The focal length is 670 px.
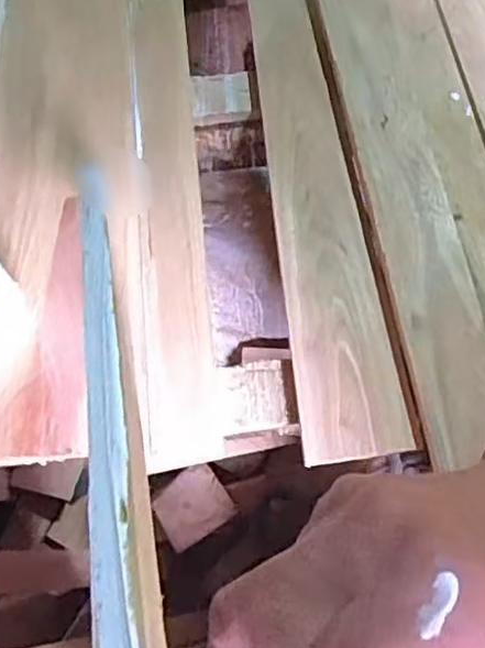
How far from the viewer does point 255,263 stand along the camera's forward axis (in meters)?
1.080

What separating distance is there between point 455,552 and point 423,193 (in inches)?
20.62

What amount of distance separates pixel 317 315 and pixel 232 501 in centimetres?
66.4

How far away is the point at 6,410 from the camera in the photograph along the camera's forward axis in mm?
607

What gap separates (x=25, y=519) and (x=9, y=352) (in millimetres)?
667

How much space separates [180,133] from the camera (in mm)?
687

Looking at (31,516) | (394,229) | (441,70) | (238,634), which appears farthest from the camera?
(31,516)

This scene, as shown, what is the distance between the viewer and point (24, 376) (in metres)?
0.614

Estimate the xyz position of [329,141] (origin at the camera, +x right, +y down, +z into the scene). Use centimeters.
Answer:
(8.8, -18.4, 66.8)

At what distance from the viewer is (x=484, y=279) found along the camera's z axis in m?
0.622

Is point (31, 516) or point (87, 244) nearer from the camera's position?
point (87, 244)

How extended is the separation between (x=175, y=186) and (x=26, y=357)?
0.212m

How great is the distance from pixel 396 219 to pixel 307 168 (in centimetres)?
10.5

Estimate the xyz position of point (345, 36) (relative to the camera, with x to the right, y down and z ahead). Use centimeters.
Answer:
(10.9, -30.2, 69.1)

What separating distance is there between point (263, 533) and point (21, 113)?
82.2 centimetres

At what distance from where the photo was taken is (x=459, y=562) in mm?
163

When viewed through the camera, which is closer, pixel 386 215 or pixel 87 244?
pixel 87 244

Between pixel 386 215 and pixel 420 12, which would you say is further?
pixel 420 12

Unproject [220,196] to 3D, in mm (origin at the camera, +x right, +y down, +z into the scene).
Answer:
(-36, -210, 1099)

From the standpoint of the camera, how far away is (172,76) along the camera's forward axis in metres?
0.703

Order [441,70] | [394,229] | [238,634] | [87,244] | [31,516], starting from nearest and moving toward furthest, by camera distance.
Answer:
[238,634] < [87,244] < [394,229] < [441,70] < [31,516]

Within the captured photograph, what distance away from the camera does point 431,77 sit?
686 mm

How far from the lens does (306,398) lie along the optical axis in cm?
60.4
